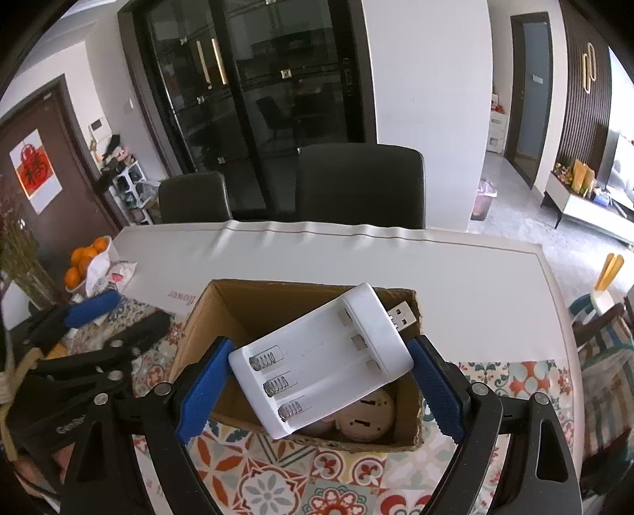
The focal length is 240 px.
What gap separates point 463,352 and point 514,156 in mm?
3518

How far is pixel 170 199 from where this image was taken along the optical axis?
72.8 cm

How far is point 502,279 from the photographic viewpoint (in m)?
0.385

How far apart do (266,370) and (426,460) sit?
28.2 centimetres

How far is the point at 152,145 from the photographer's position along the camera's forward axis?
1.373 m

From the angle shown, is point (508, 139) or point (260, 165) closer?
point (260, 165)

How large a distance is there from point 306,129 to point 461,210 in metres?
1.052

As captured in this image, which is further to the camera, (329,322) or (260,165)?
(260,165)

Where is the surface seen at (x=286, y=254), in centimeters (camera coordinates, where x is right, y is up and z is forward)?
(-7.4, 4.0, 51.6)

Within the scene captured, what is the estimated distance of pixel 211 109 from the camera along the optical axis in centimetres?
126.3

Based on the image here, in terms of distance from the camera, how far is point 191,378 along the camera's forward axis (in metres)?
0.077

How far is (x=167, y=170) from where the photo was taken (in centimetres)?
154.1

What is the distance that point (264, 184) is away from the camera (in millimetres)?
1625

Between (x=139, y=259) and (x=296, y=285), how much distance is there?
2.147ft

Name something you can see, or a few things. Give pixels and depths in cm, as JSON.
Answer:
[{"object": "bench", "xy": [476, 277], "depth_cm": 40.0}, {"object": "white battery charger", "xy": [323, 361], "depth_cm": 10.7}]

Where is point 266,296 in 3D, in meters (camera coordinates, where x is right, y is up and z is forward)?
(-0.061, -0.026, 0.270)

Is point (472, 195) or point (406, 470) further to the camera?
point (472, 195)

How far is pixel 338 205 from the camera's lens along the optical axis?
0.691 m
